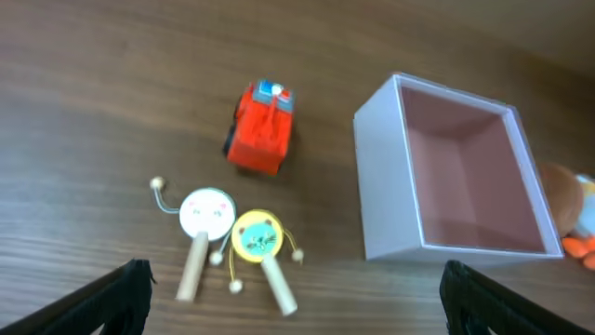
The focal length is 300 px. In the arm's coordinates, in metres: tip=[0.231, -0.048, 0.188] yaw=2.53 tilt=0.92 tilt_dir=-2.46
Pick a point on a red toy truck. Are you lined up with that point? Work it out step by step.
Red toy truck: pixel (257, 143)
Going straight down, the gripper lands at: (217, 291)
Gap right in the picture ≈ 0.013 m
Gap up in the picture ≈ 0.122 m
Picture right, in the arm's axes = (cos(yaw), sin(yaw)) = (cos(2.53), sin(2.53)) = (-0.819, 0.574)
Picture up, in the arm's axes = (-sin(yaw), cos(yaw)) = (-0.574, -0.819)
Move = gap right * picture right + gap up * picture up = 0.013 * (-0.819, 0.574) + 0.122 * (-0.574, -0.819) = (-0.081, -0.092) m
Target = tip + move = (0.231, -0.048) + (-0.081, -0.092) = (0.150, -0.140) m
Distance to move = sqrt((-0.081)^2 + (-0.092)^2) = 0.123 m
Lined up (within 0.02 m)? 0.123 >= 0.02, so no
